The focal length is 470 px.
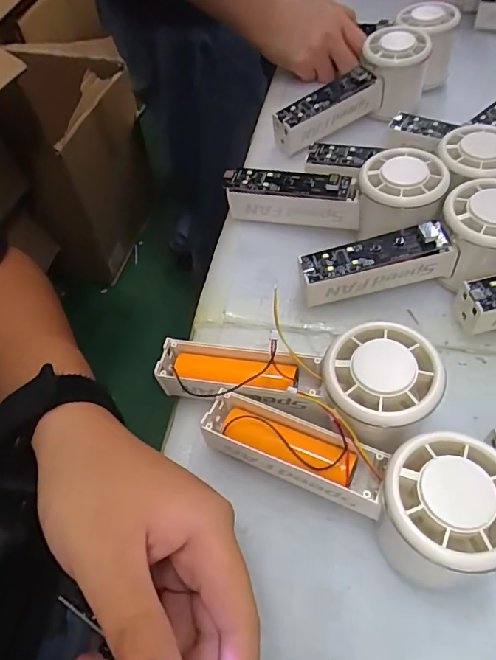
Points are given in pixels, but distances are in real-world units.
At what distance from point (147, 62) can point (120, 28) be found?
0.150ft

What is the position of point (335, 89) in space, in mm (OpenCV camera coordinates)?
(76, -208, 400)

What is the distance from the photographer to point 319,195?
330 millimetres

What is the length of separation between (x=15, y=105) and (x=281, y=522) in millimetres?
856

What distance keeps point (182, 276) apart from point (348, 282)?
981 millimetres

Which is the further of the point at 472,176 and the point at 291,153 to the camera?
the point at 291,153

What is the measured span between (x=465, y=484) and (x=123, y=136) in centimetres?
121.9

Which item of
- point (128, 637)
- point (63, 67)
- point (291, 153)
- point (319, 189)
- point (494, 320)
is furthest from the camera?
point (63, 67)

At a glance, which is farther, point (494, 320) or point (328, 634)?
point (494, 320)

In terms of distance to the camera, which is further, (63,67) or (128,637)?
(63,67)

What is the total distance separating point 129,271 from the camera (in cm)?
131.1

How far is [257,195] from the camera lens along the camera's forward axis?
13.44 inches

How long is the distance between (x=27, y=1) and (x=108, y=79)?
2.050 feet

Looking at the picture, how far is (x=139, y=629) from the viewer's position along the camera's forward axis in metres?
0.164

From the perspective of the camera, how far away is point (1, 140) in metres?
0.859

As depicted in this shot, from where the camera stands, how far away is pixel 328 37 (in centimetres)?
44.8

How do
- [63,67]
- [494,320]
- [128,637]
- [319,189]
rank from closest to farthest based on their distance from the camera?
[128,637], [494,320], [319,189], [63,67]

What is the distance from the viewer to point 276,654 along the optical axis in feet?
0.712

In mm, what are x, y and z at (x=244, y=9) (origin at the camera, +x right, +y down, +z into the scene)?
(-3, -304, 439)

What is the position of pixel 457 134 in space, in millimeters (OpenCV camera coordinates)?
(151, -141, 334)

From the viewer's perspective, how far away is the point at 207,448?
0.907ft

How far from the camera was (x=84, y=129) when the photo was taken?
1145mm

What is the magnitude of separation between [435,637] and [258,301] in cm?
21.3
